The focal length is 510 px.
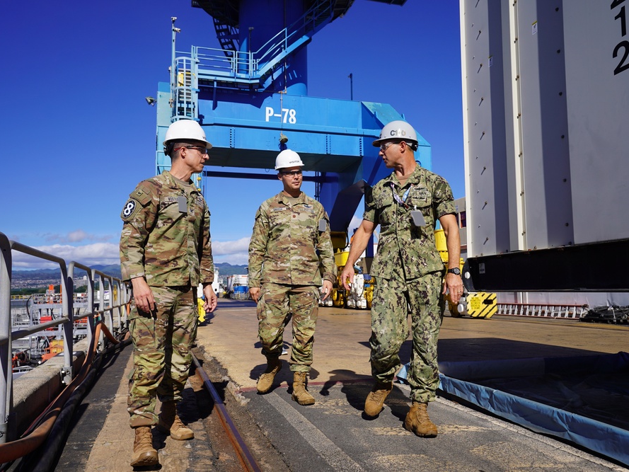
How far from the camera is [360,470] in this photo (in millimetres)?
2500

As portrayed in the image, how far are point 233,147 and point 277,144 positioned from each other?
155cm

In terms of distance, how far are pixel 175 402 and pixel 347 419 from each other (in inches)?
45.6

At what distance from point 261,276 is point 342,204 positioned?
17757mm

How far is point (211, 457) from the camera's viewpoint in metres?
2.96

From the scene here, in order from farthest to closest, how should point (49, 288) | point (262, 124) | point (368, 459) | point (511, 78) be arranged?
point (262, 124) > point (49, 288) > point (511, 78) > point (368, 459)

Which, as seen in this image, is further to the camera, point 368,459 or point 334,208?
point 334,208

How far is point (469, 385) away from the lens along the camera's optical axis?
3733mm

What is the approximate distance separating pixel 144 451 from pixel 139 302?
2.65 feet

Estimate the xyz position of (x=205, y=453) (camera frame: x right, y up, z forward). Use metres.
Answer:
(-0.65, -1.30, 3.04)

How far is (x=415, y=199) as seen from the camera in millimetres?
3374

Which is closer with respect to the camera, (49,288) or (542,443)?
(542,443)

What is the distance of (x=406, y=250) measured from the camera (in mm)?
3346

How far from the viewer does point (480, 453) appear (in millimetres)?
2742

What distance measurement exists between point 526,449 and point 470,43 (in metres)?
3.29

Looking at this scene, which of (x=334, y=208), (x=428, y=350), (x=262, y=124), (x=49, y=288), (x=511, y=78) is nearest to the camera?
(x=428, y=350)

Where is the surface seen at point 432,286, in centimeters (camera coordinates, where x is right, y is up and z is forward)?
(77, -33, 326)

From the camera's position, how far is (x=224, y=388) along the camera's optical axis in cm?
484

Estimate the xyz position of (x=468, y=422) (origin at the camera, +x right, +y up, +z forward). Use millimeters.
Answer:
(1028, -1244, 3351)

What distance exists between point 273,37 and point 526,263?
57.2 feet

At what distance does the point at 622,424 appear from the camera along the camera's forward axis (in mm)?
2996

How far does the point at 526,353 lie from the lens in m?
6.46
